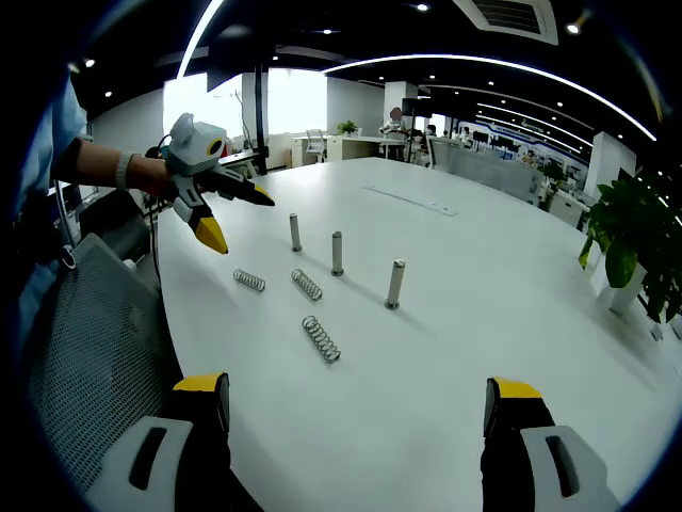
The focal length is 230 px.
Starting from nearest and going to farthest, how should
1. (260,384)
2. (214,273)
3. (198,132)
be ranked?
(260,384) → (198,132) → (214,273)

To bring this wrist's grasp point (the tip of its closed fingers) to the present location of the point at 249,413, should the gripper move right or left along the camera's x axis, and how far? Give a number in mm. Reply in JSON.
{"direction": "left", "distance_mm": 87}

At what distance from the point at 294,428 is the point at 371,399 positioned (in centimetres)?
6.7

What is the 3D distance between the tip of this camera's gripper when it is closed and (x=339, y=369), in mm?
68

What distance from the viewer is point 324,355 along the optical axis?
196mm

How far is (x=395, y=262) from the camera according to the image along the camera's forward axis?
0.731ft

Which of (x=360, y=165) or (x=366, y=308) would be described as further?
(x=360, y=165)

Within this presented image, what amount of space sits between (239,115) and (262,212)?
3.865 metres

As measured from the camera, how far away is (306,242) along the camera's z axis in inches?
14.44

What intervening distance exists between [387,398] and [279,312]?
0.146 metres

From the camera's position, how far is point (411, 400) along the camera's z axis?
0.530 feet

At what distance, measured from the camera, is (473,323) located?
22.8cm

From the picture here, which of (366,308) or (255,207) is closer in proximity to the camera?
(366,308)

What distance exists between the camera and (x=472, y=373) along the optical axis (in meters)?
0.177

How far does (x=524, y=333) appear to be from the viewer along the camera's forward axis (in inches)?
8.25

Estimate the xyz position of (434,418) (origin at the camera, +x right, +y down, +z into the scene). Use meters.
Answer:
(0.067, 0.119, 0.146)

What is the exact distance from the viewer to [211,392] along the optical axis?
7.1 centimetres

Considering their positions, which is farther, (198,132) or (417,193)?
(417,193)

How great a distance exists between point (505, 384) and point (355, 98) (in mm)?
5522

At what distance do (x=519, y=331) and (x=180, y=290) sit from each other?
1.498 feet

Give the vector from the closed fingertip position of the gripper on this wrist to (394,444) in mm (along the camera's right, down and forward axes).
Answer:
(29, 68, 6)

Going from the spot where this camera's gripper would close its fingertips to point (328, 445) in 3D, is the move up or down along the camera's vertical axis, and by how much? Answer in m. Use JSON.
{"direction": "down", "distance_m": 0.067}

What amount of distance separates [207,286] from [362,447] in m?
0.274

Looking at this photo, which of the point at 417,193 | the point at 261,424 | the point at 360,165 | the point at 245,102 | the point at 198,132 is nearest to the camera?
the point at 261,424

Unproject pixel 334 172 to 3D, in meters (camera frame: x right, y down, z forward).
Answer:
(-0.066, -0.388, 0.826)

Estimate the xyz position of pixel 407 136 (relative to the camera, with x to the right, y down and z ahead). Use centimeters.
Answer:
(97.5, -232.7, 330.7)

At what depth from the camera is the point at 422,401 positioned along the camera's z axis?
0.526 feet
